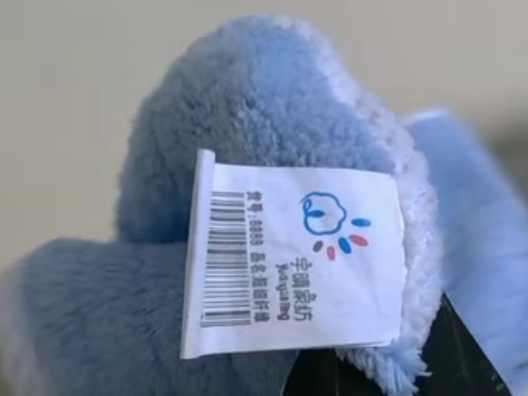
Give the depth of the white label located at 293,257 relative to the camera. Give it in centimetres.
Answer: The white label located at 293,257 sits about 10.4 cm away.
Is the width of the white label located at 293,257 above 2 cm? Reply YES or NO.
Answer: YES
